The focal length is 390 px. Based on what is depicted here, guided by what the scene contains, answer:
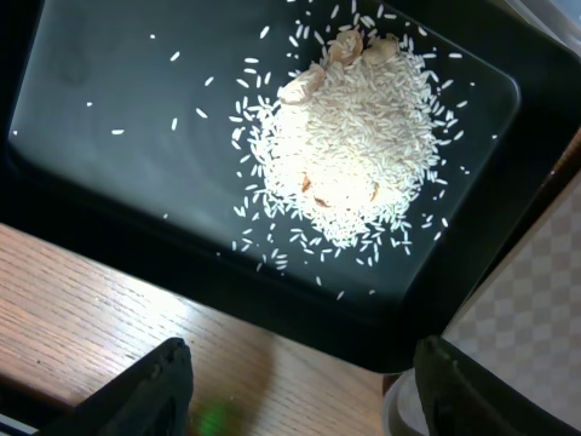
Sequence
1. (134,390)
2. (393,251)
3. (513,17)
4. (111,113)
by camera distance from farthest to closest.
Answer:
(393,251)
(111,113)
(513,17)
(134,390)

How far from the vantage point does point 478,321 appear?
25.5 centimetres

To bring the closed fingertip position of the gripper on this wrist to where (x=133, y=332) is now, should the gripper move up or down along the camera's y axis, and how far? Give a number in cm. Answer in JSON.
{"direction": "down", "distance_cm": 4.0}

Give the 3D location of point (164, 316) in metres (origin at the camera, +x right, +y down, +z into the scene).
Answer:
(-0.081, 0.063, 0.254)

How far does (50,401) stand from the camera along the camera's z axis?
272mm

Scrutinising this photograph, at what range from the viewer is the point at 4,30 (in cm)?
18.8

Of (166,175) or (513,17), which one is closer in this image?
(513,17)

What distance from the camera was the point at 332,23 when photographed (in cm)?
20.2

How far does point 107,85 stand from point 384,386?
0.255m

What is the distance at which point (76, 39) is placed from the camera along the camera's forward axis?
0.664 feet

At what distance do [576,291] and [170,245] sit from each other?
260 millimetres

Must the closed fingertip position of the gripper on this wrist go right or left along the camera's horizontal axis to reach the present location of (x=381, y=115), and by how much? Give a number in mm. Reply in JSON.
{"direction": "right", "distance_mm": 47}

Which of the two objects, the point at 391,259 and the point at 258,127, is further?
the point at 391,259

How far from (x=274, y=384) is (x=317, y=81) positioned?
0.199 m

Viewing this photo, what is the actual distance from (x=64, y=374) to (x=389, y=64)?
0.925 feet

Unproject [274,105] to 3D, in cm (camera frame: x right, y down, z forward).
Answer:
(-0.9, -6.0, 21.2)

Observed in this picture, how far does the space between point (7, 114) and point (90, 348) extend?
150 mm

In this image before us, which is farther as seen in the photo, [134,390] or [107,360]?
[107,360]

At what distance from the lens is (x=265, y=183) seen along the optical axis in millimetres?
225

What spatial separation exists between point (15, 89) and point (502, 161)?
266 mm

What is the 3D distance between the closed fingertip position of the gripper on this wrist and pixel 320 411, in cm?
21.1

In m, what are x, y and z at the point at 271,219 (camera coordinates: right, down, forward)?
(-0.011, 0.001, 0.232)

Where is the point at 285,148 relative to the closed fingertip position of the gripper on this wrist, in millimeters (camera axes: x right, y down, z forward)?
(-4, -72, 122)

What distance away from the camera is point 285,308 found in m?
0.232

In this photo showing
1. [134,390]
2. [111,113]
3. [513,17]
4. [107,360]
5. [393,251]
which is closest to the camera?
[134,390]

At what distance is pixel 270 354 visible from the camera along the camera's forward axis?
0.263m

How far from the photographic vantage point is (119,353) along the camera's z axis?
0.261m
